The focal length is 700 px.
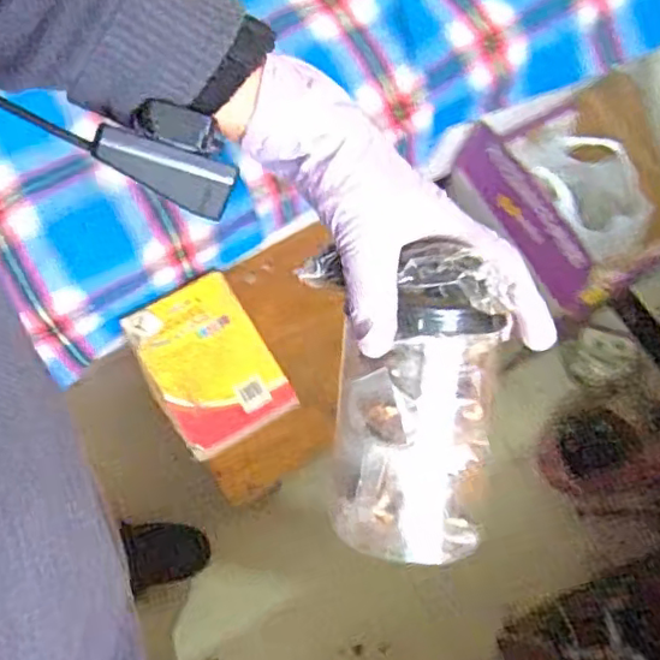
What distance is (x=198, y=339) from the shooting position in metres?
0.804

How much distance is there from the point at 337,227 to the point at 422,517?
15.6 centimetres

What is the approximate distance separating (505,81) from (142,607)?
0.924 m

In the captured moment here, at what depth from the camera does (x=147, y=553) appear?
44.09 inches

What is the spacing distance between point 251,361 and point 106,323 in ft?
0.581

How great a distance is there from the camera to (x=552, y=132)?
1.030 meters

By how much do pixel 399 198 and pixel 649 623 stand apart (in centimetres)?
95.0

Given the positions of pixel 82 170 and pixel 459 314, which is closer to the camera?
pixel 459 314

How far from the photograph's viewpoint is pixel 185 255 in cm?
76.4

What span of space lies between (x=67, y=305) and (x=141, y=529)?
0.538m

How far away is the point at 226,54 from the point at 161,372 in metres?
0.521

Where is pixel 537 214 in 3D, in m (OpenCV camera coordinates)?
(0.257, -0.144, 0.876)

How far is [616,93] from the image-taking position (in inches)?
39.50

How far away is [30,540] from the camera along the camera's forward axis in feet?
0.669

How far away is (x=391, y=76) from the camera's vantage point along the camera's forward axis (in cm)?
79.6

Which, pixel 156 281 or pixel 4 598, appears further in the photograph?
pixel 156 281

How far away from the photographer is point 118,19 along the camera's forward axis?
295 mm

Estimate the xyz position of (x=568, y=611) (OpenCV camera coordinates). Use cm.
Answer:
(35.8, 42.4, 110.7)

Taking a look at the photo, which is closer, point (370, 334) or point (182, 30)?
point (182, 30)

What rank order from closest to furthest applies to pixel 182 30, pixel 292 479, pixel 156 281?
pixel 182 30
pixel 156 281
pixel 292 479

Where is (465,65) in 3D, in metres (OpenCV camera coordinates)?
(0.159, -0.311, 0.814)

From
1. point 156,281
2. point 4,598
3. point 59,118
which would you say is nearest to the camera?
point 4,598

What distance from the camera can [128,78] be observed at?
31.6cm
